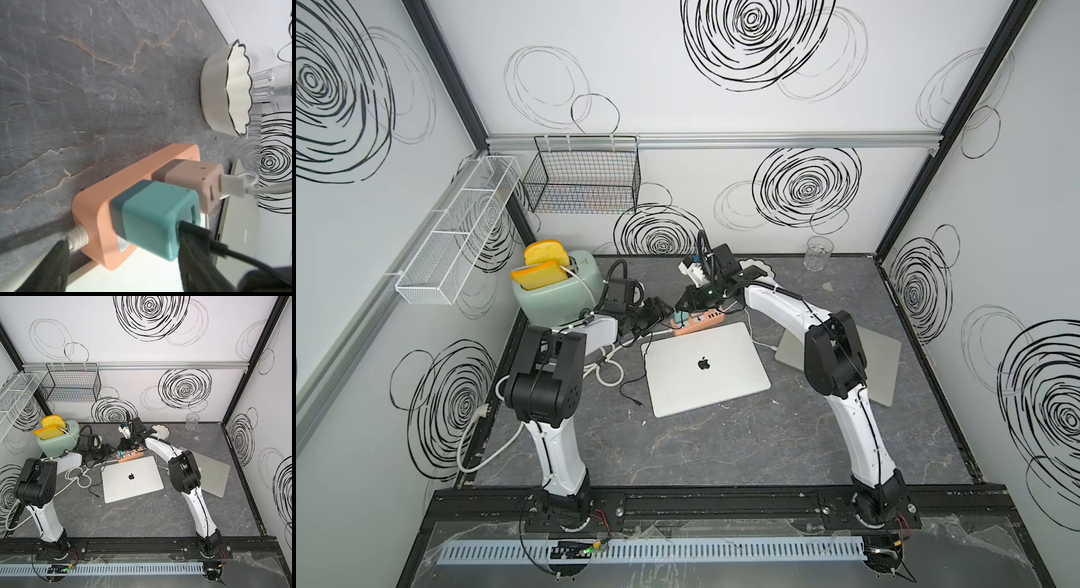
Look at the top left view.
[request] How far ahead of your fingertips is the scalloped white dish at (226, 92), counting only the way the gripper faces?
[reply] About 0.198m.
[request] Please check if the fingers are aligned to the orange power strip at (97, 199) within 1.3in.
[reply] yep
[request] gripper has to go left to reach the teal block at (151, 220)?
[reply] nope
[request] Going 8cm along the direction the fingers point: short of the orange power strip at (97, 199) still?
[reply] nope
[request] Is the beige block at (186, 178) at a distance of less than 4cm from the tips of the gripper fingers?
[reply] nope
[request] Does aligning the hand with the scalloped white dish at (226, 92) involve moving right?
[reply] yep
